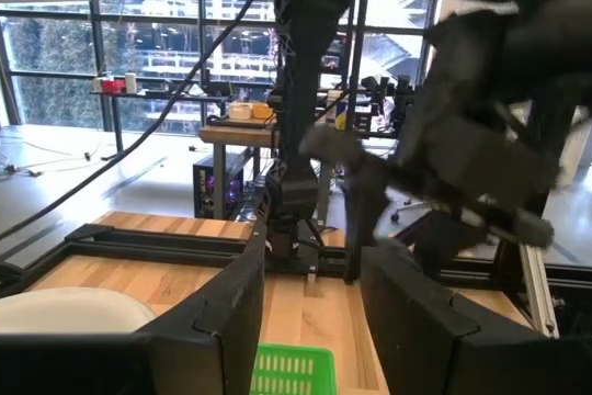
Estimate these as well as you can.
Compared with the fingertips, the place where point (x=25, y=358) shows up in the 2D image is lower.
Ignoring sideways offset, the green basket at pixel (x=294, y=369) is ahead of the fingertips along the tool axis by 18.2 centimetres.
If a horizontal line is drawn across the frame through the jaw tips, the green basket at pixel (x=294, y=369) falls below it.
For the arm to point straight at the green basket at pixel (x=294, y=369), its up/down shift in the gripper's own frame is 22.7 centimetres down.
